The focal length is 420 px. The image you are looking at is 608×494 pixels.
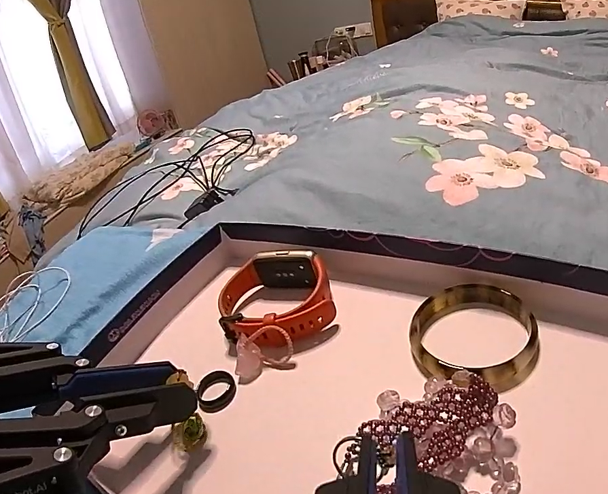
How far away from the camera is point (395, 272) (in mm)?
231

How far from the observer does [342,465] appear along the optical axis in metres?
0.15

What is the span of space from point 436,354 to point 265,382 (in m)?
0.09

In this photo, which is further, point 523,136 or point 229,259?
point 523,136

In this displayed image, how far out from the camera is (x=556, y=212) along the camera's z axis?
0.36 meters

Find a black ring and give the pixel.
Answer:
[217, 382]

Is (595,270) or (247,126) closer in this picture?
(595,270)

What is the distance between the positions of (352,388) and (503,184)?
336mm

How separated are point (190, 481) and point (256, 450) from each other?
36mm

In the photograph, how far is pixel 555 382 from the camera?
14.9 cm

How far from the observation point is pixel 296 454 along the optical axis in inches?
6.31

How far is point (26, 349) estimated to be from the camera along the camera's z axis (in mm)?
175

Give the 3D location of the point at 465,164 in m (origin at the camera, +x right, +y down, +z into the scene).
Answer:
(0.184, -0.104, 0.462)

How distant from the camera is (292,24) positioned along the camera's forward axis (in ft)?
8.40

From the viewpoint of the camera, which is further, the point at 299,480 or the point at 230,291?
the point at 230,291

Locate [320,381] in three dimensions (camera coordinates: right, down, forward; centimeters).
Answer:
(0.7, 6.4, 19.1)

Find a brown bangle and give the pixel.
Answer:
(476, 337)

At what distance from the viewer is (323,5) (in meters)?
2.34

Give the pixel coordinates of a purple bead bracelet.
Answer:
(448, 419)

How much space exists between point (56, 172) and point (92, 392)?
2370mm

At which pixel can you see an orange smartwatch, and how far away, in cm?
[277, 297], 25.7 cm
